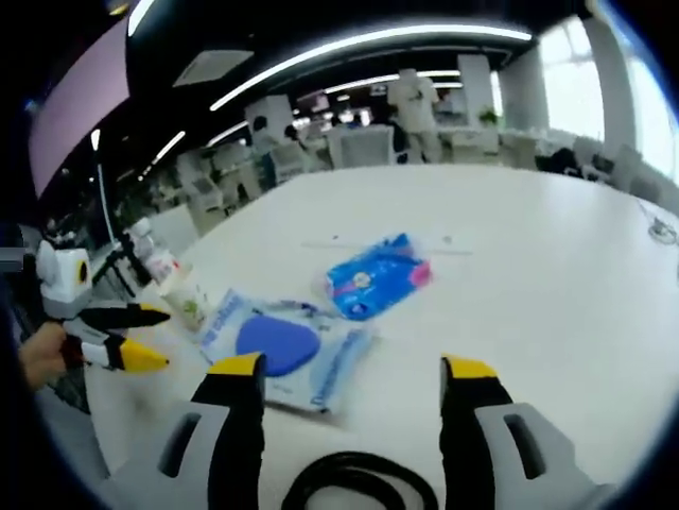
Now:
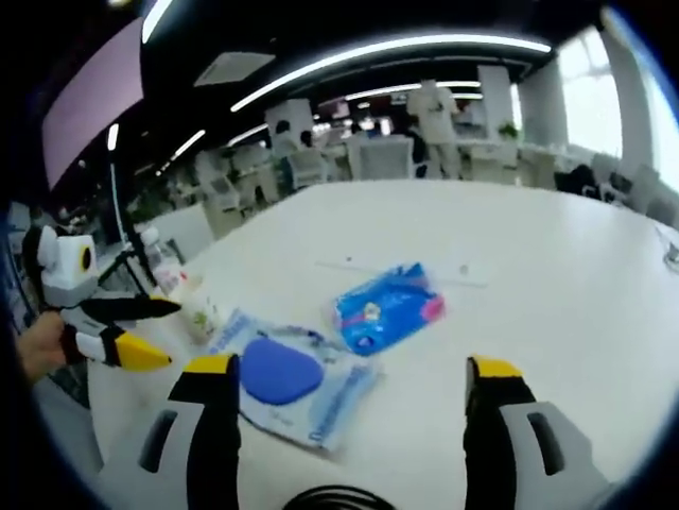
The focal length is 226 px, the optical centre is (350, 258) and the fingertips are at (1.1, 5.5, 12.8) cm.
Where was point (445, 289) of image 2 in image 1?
[431, 258]
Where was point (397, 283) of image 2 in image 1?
[384, 253]
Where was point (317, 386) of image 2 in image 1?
[314, 354]
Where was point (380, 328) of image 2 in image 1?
[371, 295]
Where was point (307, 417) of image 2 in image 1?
[307, 383]
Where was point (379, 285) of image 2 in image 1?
[367, 256]
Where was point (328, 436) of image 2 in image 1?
[329, 398]
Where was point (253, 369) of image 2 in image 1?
[249, 345]
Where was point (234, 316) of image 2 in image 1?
[228, 297]
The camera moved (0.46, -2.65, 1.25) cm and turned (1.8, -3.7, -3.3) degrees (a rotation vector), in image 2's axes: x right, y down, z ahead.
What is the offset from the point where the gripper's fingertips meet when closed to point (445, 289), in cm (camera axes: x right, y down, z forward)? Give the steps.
Same point in image 1: (431, 258)
Lens distortion: too large to triangulate
Depth by eye ~ 29.1 cm
Right of the camera ~ 13.3 cm
Down from the camera ~ 4.3 cm
Offset = (right, down, depth) - fingertips = (13.3, 4.3, 29.1) - (1.1, 5.5, 12.8) = (12.2, -1.2, 16.3) cm
Between the fingers? no
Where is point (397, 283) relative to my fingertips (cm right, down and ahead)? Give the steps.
Same point in image 1: (384, 253)
Lens distortion: small
Without the rotation = (384, 253) rotated by (-1.8, 3.7, 3.3) degrees = (399, 262)
Disparity in y = 262 - 283 = -21 px
Pixels from centre = 262 - 258 = 4 px
Depth = (focal length * move down - pixels from centre * move ahead) / disparity = (226 * (-2.65) - 4 * 1.25) / (-21) = (-598.9 - 5) / (-21) = -603.9 / (-21) = 28.8 cm
Right of the camera = (x - centre x) * depth / focal length = (397 - 350) * 28.8 / 226 = 6.0 cm
Down from the camera = (y - centre y) * depth / focal length = (283 - 258) * 28.8 / 226 = 3.2 cm
Offset = (right, down, depth) - fingertips = (6.0, 3.2, 28.8) - (1.1, 5.5, 12.8) = (4.9, -2.3, 16.0) cm
Between the fingers? no
